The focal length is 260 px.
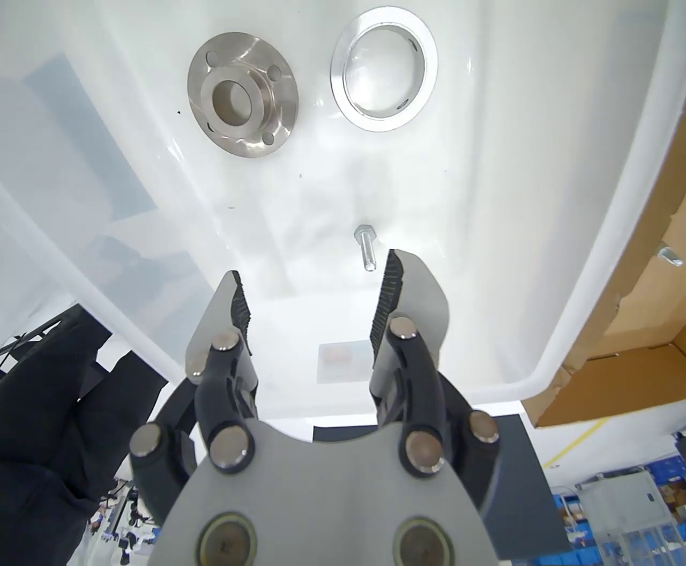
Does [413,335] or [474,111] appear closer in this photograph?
[413,335]

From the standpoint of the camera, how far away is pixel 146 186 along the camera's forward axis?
0.548ft

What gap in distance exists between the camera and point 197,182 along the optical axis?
164mm

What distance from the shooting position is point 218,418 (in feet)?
0.213

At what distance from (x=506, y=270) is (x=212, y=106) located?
0.213 metres

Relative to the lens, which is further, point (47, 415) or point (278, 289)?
point (47, 415)

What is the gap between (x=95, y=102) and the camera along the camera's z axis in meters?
0.135

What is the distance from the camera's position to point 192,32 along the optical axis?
4.52 inches

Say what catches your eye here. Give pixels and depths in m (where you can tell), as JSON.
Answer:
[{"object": "bright ring", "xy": [383, 68]}, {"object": "table", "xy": [525, 493], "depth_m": 0.694}, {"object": "small bolt", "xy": [366, 247], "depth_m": 0.165}, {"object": "steel flange", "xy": [241, 102], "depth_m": 0.120}]

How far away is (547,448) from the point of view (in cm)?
260.0

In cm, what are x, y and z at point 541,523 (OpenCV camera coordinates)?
(60.5, 69.8, 63.5)

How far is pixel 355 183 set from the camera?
0.161 metres

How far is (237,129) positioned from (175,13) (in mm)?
60

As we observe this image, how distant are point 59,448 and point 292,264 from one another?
755 mm

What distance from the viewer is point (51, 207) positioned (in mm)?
98

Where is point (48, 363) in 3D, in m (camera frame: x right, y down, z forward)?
(-0.705, 0.220, 0.614)

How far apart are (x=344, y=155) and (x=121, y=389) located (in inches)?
35.30
